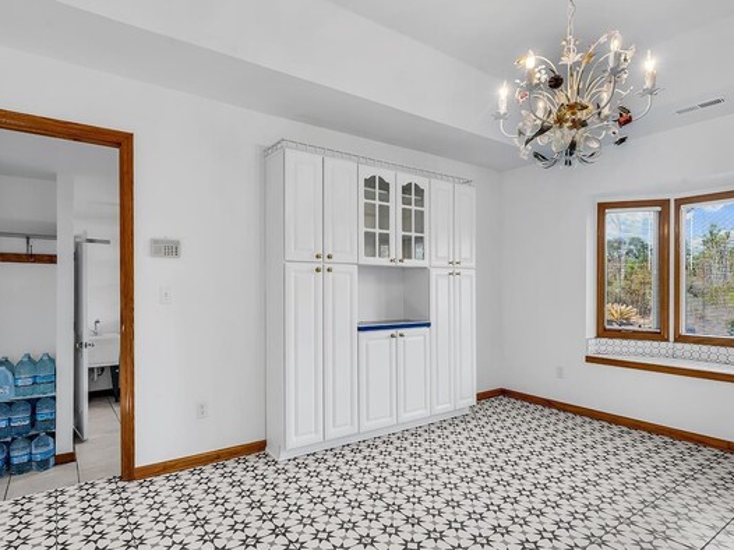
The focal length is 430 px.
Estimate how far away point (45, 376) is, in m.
3.250
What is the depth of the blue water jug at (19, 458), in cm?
290.8
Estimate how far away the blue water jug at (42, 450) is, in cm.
294.3
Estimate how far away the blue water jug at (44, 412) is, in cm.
323.5
